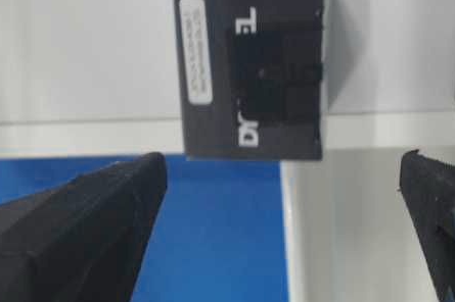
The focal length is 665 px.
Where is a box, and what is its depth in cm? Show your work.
Position in the image: (249, 79)
Opposite edges: (179, 65), (323, 67)
Span in the image = √((323 − 179)² + (67 − 65)²) = 144 px
Real span ≈ 4.7 cm
Distance from the camera = focal length × real span / span in the image = 665 × 4.7 / 144 = 21.7 cm
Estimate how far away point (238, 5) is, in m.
0.207
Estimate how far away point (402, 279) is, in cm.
39.0
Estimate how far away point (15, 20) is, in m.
0.271
